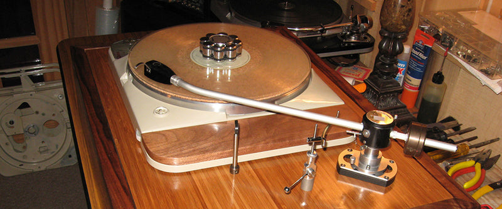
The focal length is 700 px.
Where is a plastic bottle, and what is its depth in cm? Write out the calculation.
Pixel: (432, 99)
Edges: (424, 123), (440, 71)
Span in pixels = √((440 − 424)² + (123 − 71)²) = 54 px
Physical span ≈ 10.6 cm
Distance = focal length × physical span / span in pixels = 700 × 10.6 / 54 = 137.4 cm
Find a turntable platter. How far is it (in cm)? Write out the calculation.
Pixel: (244, 80)
Edges: (128, 59), (309, 69)
Span in pixels = √((309 − 128)² + (69 − 59)²) = 181 px
Physical span ≈ 28.8 cm
Distance = focal length × physical span / span in pixels = 700 × 28.8 / 181 = 111.4 cm
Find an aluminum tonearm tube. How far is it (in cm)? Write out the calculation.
Pixel: (368, 130)
Edges: (145, 70), (453, 150)
Span in pixels = √((453 − 145)² + (150 − 70)²) = 318 px
Physical span ≈ 41.4 cm
Distance = focal length × physical span / span in pixels = 700 × 41.4 / 318 = 91.1 cm
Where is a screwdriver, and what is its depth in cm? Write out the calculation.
Pixel: (451, 142)
Edges: (423, 150), (477, 137)
Span in pixels = √((477 − 423)² + (150 − 137)²) = 56 px
Physical span ≈ 10.0 cm
Distance = focal length × physical span / span in pixels = 700 × 10.0 / 56 = 125.0 cm
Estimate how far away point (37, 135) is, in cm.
169.9
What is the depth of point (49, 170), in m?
1.833
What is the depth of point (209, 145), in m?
0.973
